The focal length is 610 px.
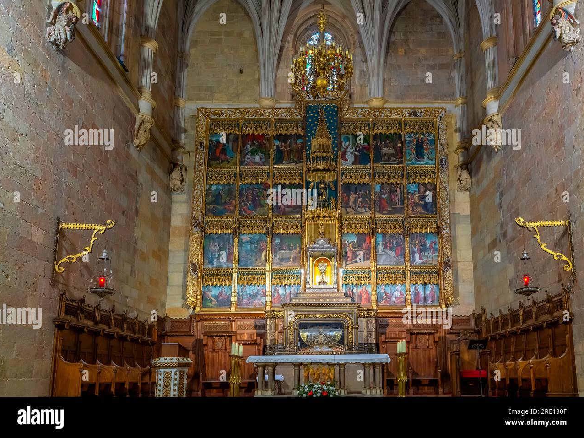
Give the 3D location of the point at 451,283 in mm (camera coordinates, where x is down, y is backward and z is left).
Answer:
(1931, -18328, -4792)

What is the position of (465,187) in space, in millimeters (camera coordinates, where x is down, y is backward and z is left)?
(-976, -19078, -5448)

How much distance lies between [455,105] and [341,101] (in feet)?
12.3

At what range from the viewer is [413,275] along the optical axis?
18.5m

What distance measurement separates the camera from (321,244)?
17.7 meters

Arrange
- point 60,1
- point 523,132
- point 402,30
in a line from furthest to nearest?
point 402,30
point 523,132
point 60,1

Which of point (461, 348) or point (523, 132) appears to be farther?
point (461, 348)

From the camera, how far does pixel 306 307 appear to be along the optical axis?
653 inches

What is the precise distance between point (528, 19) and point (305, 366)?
9.67 m

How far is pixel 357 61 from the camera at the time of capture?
820 inches

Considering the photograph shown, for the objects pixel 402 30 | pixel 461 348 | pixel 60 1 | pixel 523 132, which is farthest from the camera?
pixel 402 30

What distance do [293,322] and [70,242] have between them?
6.89 m

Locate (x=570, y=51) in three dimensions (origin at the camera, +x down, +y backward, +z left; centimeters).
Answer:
(-312, -1130, -516)

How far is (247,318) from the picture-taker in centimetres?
1822

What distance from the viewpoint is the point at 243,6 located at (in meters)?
21.1

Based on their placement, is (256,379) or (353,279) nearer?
(256,379)

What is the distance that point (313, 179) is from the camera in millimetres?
19156

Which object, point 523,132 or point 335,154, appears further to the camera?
point 335,154

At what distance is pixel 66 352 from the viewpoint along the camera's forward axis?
11.6 metres

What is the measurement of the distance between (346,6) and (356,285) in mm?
9756

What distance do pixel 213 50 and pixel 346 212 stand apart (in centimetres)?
741

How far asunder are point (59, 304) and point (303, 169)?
392 inches

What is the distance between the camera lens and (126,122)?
1525 cm
